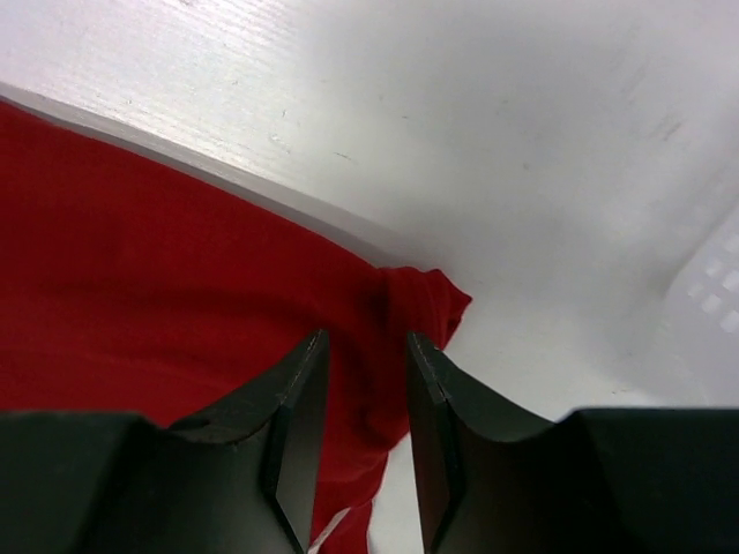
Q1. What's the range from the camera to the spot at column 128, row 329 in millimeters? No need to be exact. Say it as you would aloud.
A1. One hundred seventy-two millimetres

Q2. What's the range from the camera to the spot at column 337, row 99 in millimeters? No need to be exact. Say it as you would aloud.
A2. One hundred fifty-two millimetres

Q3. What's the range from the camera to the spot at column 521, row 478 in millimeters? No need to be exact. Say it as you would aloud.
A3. Thirty-nine millimetres

